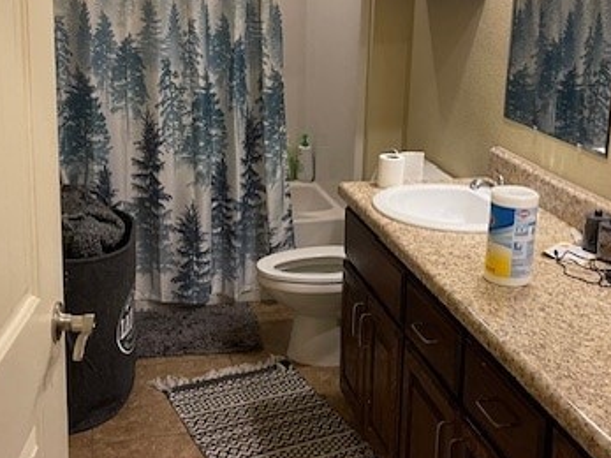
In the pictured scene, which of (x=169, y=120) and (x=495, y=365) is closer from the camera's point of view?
(x=495, y=365)

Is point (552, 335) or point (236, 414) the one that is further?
point (236, 414)

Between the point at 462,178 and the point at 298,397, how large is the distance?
0.97 metres

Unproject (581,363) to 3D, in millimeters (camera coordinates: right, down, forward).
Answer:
(488, 237, 1501)

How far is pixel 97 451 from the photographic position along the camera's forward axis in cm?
278

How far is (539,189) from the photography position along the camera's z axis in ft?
7.96

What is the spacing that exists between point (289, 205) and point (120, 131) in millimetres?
787

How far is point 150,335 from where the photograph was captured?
356 cm

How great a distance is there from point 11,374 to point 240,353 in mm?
2321

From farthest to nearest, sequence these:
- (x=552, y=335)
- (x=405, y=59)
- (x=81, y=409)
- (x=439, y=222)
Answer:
(x=405, y=59) → (x=81, y=409) → (x=439, y=222) → (x=552, y=335)

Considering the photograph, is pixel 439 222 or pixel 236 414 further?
pixel 236 414

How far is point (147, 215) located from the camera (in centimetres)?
361

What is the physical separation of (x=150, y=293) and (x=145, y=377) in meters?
0.57

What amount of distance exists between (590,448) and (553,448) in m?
0.17

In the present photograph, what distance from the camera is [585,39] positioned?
2194mm

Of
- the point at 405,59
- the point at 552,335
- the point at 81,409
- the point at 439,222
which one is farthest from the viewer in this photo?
the point at 405,59

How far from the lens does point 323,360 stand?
3.33 metres

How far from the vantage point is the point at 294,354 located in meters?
3.35

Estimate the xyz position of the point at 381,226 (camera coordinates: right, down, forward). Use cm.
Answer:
(20, -1, 229)

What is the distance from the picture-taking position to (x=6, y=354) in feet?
3.62

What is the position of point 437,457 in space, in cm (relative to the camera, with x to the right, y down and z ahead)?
(31, 53, 201)

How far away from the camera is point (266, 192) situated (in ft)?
12.1

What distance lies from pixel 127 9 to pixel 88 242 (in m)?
1.05
